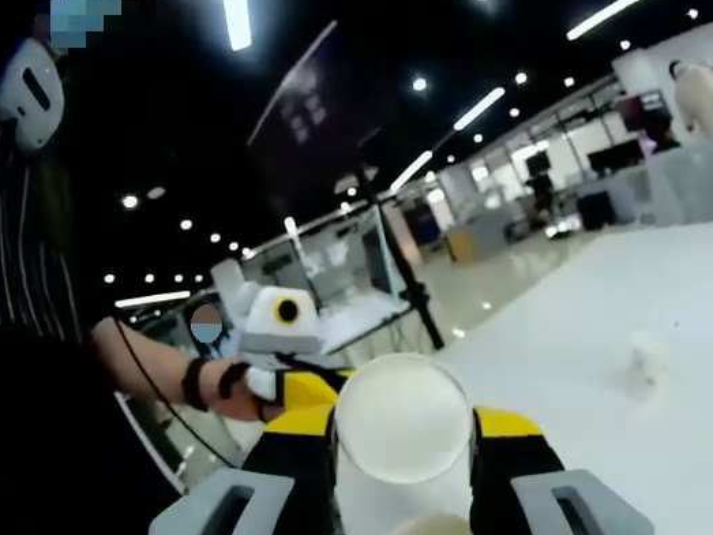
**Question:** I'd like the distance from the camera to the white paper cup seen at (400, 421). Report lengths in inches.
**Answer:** 3.7 in

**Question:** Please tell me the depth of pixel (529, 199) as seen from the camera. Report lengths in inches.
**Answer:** 167.2 in

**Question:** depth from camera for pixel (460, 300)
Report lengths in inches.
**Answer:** 145.1 in

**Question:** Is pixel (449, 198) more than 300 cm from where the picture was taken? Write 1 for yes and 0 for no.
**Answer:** 1

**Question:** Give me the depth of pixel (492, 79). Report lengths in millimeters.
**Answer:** 3245 mm

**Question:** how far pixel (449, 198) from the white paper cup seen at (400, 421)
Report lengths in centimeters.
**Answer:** 542.1 cm

